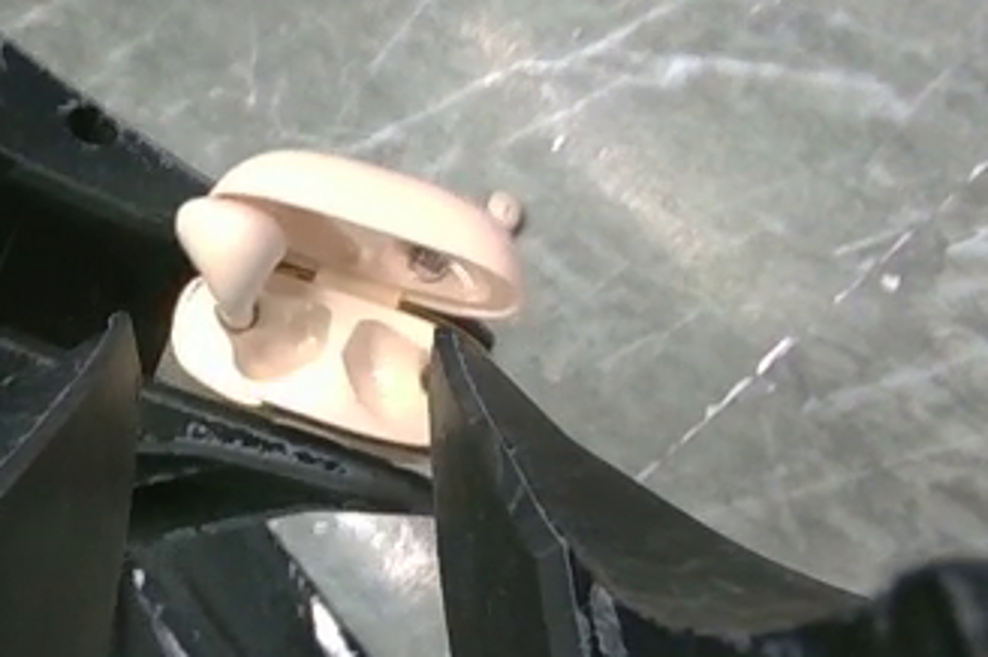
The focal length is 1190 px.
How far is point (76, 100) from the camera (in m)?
0.21
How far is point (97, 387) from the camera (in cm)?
12.6
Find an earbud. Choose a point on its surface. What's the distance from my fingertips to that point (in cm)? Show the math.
Where the fingertips would meet: at (277, 360), depth: about 14.9 cm
Earbud: at (233, 242), depth: about 18.3 cm
Forward = object depth - fingertip depth = 18.3 - 14.9 = 3.4 cm
Right of the fingertips: about -0.8 cm
Down from the fingertips: about -1.4 cm
Distance = sqrt(forward^2 + right^2 + down^2) = sqrt(3.4^2 + (-0.8)^2 + (-1.4)^2) = 3.8 cm
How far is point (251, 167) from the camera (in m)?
0.19
